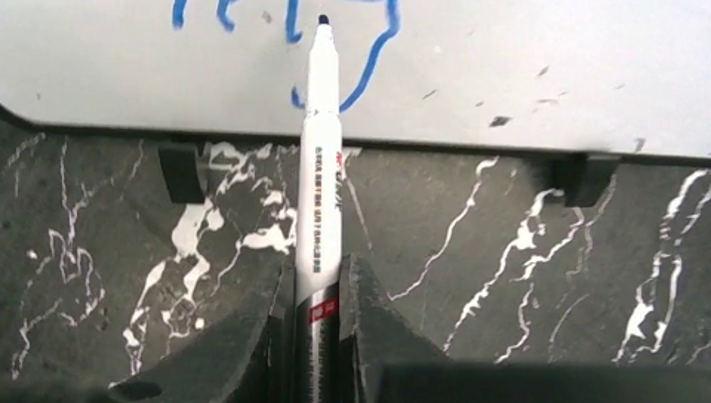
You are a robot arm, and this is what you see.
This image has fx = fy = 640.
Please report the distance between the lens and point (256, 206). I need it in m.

About 0.265 metres

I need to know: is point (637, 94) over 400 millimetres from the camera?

Nope

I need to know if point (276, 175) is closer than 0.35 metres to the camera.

Yep

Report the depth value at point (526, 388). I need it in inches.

About 1.3 inches

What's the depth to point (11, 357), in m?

About 0.257 metres

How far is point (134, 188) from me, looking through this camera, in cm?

About 25.9 centimetres

